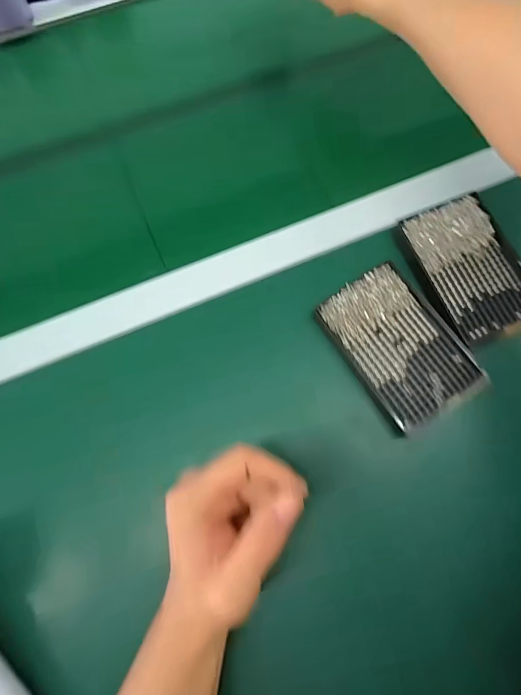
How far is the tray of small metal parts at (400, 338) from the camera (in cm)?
35.6
